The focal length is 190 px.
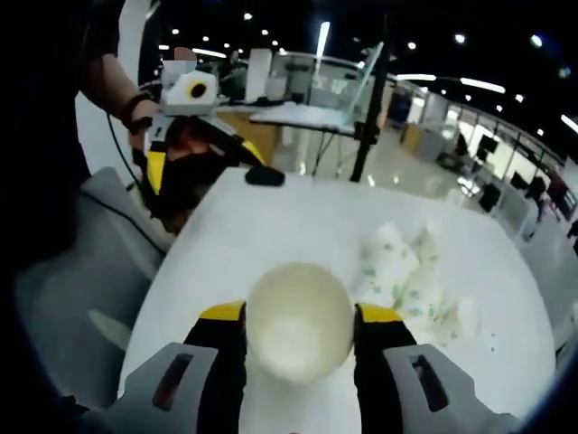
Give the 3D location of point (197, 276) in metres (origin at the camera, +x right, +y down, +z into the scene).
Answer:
(-0.144, 0.079, 0.239)

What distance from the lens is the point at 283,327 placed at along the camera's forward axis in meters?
0.088

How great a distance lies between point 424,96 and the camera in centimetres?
322.5

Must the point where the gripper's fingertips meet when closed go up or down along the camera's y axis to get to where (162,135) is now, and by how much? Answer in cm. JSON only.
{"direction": "up", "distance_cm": 15.4}

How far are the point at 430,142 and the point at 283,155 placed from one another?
3.774m

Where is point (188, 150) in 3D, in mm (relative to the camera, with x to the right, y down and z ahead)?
(-170, -108, 247)

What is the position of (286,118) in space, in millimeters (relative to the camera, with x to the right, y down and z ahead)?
(-30, -259, 441)

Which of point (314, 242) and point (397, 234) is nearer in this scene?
point (397, 234)

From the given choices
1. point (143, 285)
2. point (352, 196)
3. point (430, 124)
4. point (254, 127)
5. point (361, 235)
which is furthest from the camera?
point (430, 124)

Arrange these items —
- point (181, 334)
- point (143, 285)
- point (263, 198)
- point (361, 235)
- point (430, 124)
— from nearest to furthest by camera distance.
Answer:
point (181, 334), point (143, 285), point (361, 235), point (263, 198), point (430, 124)

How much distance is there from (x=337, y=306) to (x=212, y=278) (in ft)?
0.666

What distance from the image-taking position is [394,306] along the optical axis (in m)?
0.197

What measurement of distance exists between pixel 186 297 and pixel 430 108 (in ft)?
17.632

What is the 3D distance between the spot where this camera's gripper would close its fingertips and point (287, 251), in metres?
0.177

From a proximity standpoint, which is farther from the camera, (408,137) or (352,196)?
(408,137)

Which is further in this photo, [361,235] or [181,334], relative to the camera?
[361,235]

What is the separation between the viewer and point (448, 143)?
10.442ft

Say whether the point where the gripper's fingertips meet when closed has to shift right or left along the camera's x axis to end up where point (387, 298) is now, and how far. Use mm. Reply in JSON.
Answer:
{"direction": "right", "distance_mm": 92}

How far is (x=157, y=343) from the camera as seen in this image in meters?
0.149

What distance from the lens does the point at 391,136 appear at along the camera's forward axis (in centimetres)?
431.9

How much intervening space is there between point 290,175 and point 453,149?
4.767 meters

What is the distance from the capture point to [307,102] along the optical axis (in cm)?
480.3

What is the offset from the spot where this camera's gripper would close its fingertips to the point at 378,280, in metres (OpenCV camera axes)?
(0.084, 0.016, 0.080)

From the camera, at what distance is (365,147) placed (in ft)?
1.889

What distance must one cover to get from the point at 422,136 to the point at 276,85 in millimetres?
4151

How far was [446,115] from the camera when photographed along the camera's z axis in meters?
3.064

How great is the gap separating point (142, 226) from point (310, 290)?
28.4cm
